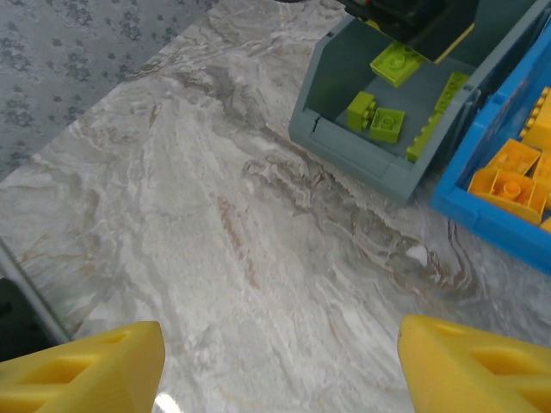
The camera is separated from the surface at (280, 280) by 0.344 meters.
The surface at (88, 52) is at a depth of 0.544 meters.
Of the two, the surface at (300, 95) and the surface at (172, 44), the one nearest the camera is the surface at (300, 95).
